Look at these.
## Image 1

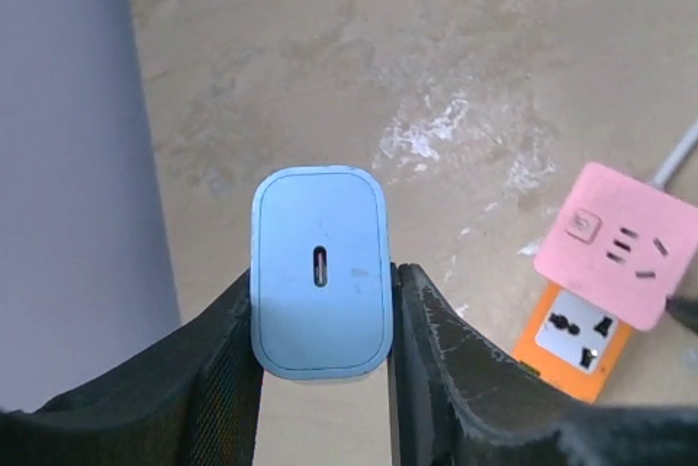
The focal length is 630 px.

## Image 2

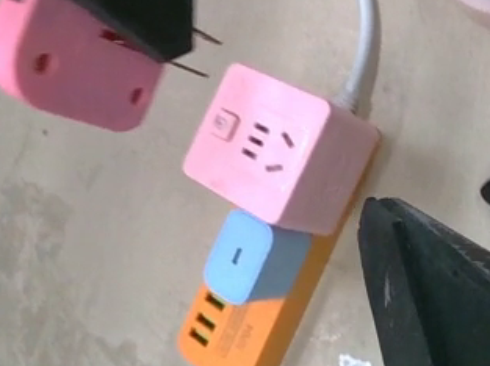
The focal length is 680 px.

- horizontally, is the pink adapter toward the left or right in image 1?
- right
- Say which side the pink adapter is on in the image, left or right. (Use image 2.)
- left
